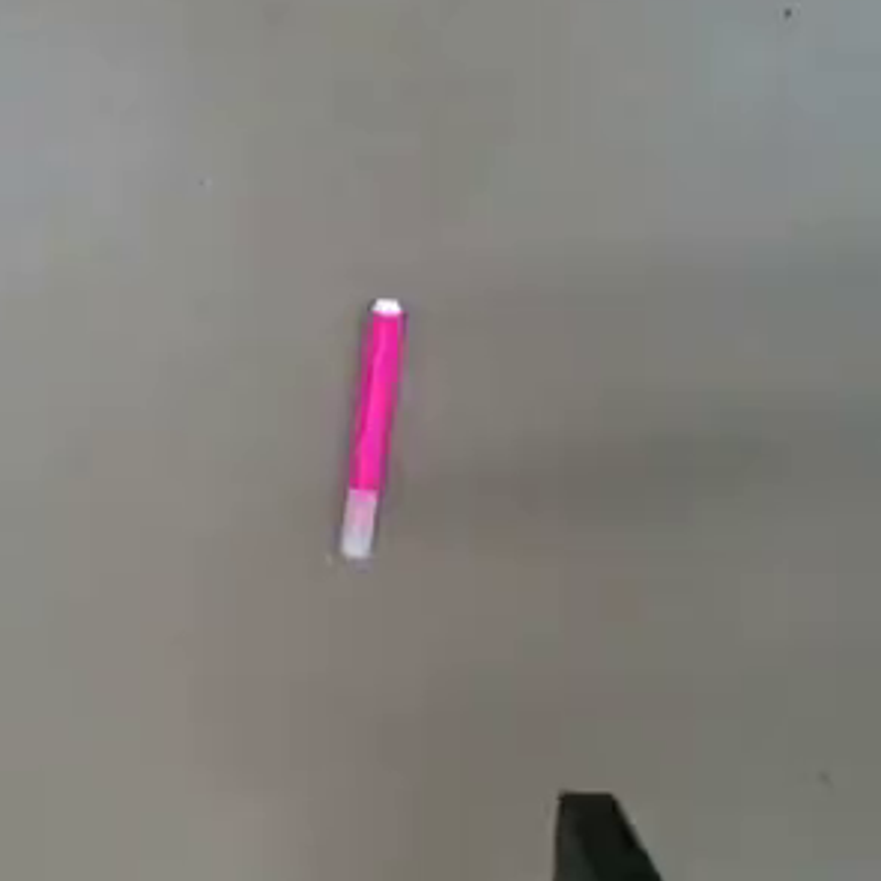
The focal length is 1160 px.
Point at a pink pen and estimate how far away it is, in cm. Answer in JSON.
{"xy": [368, 428], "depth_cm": 58.3}
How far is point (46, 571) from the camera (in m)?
0.608
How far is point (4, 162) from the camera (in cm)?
56.9
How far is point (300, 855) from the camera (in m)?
0.639
